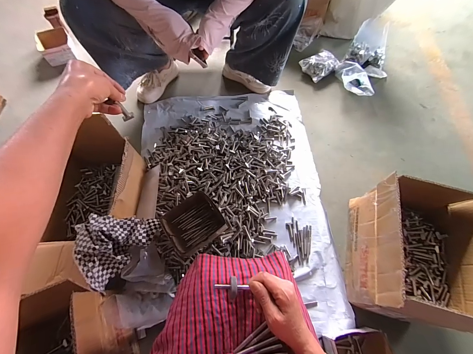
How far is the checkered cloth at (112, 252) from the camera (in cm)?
61.2
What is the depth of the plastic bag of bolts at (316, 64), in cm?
111.7
